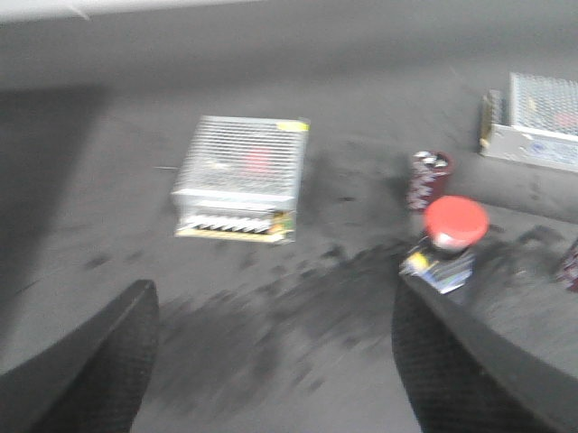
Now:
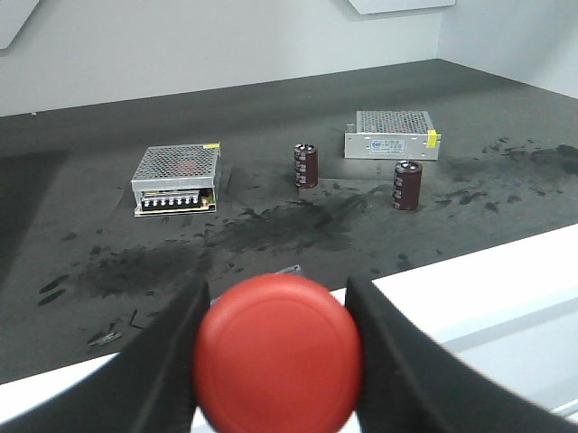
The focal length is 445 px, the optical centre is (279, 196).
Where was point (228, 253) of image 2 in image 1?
[303, 342]
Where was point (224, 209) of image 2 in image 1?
[303, 240]
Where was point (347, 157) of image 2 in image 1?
[486, 155]
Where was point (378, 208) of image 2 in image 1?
[534, 281]
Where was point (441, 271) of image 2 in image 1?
out of view
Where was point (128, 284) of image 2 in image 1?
[162, 380]
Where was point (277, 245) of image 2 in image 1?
[375, 338]
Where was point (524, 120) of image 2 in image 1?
out of view
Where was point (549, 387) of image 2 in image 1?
out of view
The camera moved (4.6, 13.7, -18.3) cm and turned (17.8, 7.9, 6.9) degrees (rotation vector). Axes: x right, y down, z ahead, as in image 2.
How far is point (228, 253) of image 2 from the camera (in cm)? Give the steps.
Same point in image 1: (303, 342)
Lens distortion: small
Without the rotation = (303, 342) rotated by (-17.8, -7.9, -6.9) degrees = (270, 517)
Disparity in y = 517 - 253 = 264 px
Pixels from centre = 517 - 196 = 321 px
Depth = (focal length * move down - pixels from centre * move ahead) / disparity = (445 * 13.7 - 321 * (-18.3)) / 264 = (6096.5 - (-5874.3)) / 264 = 11970.8 / 264 = 45.3 cm
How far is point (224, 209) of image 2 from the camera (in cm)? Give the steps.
Same point in image 1: (303, 240)
Lens distortion: small
Without the rotation = (303, 240) rotated by (-17.8, -7.9, -6.9) degrees = (255, 389)
Disparity in y = 389 - 209 = 180 px
Pixels from centre = 389 - 196 = 193 px
Depth = (focal length * move down - pixels from centre * move ahead) / disparity = (445 * 13.7 - 193 * (-18.3)) / 180 = (6096.5 - (-3531.9)) / 180 = 9628.4 / 180 = 53.5 cm
